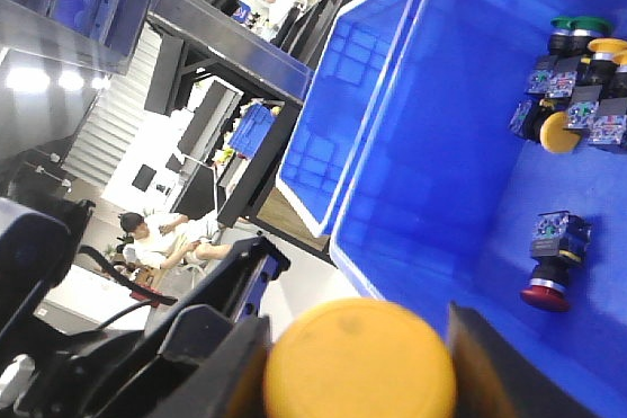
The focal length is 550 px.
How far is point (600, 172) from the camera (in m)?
0.471
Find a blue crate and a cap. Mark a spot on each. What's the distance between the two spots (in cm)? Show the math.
Blue crate: pixel (465, 148), depth ≈ 56.6 cm
Cap: pixel (360, 397), depth ≈ 9.5 cm
Difference across the image ≈ 14.7 cm
Depth difference = 56.6 - 9.5 = 47.1 cm
Straight-line distance = sqrt(difference across the image^2 + depth difference^2) = sqrt(14.7^2 + 47.1^2) = 49.3 cm
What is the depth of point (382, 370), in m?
0.099
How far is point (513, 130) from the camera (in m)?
0.556
